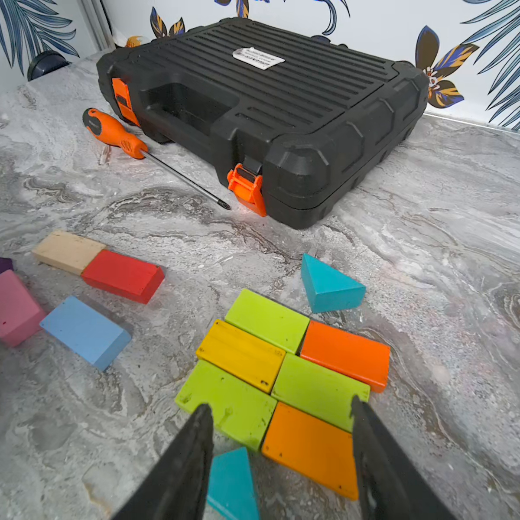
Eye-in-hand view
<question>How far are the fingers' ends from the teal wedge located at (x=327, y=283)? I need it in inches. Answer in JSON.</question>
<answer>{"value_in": 5.4}</answer>
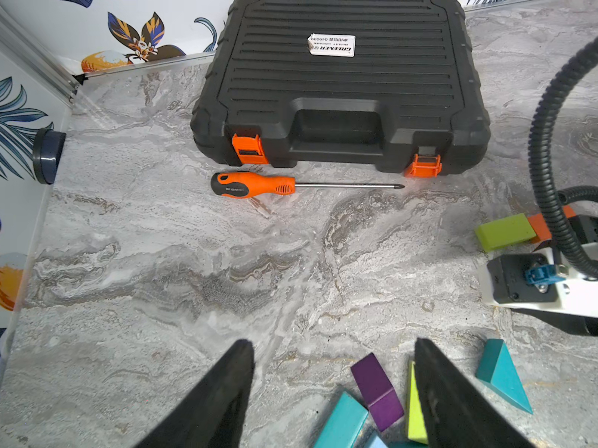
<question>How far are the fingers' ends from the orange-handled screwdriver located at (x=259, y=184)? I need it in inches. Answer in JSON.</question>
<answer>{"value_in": 10.6}</answer>
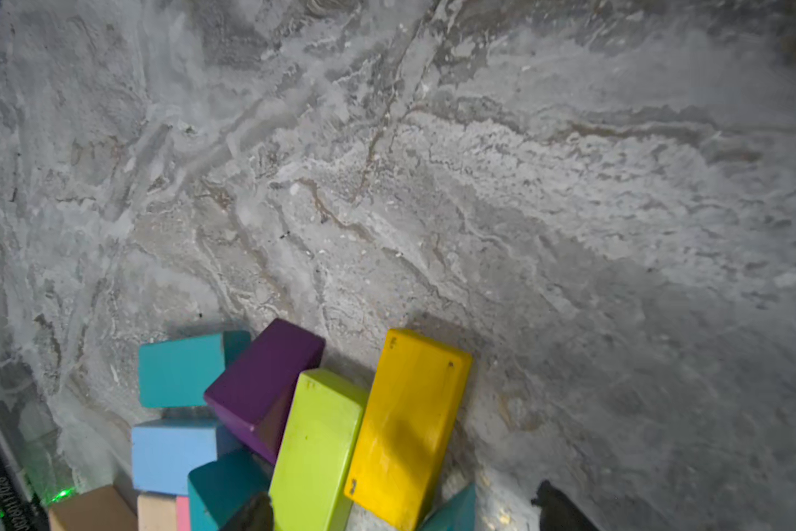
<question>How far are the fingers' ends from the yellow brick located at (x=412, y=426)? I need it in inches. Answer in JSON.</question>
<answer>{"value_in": 1.1}</answer>
